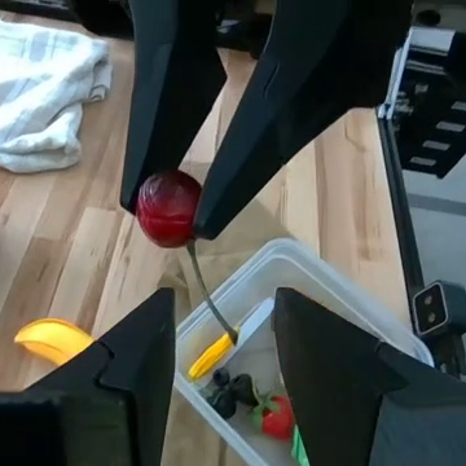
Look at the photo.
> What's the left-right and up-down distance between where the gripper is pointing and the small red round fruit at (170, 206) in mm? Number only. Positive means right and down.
[-17, -22]
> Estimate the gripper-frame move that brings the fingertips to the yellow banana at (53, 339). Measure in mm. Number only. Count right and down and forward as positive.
[-130, 148, 207]
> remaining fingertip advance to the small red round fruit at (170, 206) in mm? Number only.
19
